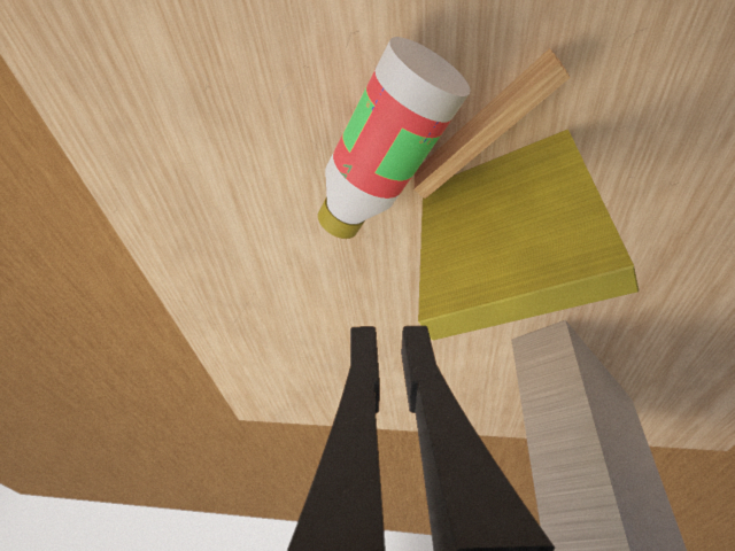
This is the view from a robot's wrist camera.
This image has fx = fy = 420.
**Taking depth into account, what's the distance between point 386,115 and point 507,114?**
around 67 millimeters

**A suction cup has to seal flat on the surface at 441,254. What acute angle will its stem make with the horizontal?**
around 0 deg

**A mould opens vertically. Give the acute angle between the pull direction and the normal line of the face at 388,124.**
around 18 deg

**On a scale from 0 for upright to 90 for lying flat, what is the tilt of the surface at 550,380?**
around 0 deg

